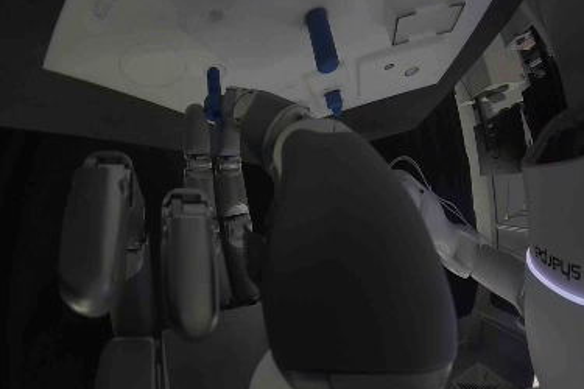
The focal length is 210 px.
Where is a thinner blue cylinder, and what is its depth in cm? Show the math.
Position in the image: (324, 50)
Edges: (314, 10), (329, 72)
Span in pixels = sqrt((329 - 314)**2 + (72 - 10)**2) = 64 px
Real span ~ 3.9 cm
Depth = focal length * real span / span in pixels = 210 * 3.9 / 64 = 12.8 cm
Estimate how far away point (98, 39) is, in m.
0.110
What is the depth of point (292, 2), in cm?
11.8
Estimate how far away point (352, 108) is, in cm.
36.9
